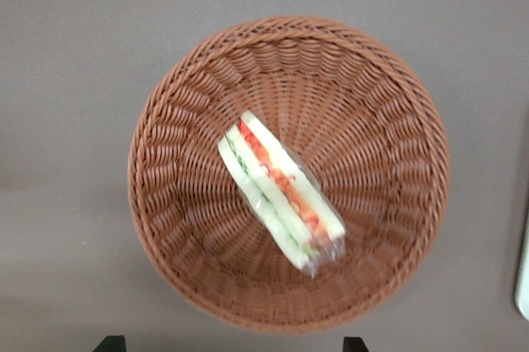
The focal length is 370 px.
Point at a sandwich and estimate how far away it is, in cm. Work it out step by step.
Location: (281, 201)
Opposite edges: (254, 210), (308, 173)
Apparent size = √((308 - 254)² + (210 - 173)²) = 65 px
True size ≈ 5.3 cm
Distance = focal length · true size / apparent size = 370 · 5.3 / 65 = 30.2 cm
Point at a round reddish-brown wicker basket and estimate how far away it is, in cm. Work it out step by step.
Location: (386, 135)
Opposite edges: (128, 175), (448, 175)
Apparent size = 448 - 128 = 320 px
True size ≈ 28.7 cm
Distance = focal length · true size / apparent size = 370 · 28.7 / 320 = 33.2 cm
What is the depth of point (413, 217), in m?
0.355
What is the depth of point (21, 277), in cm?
41.9
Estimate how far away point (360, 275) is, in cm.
38.7
